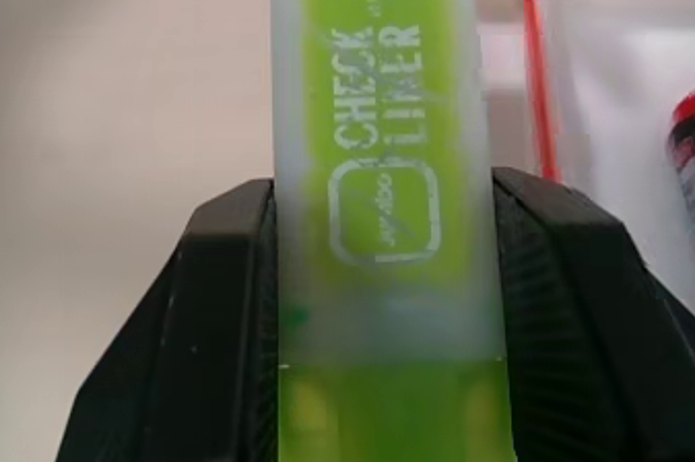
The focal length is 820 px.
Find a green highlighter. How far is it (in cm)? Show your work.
Location: (382, 114)
Edges: (281, 192), (489, 189)
Apparent span = √((489 − 281)² + (192 − 189)²) = 208 px
Real span ≈ 2.3 cm
Depth = focal length × real span / apparent span = 820 × 2.3 / 208 = 9.1 cm
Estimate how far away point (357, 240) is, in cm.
8.6
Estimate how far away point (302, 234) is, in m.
0.09
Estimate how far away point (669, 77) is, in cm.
16.2
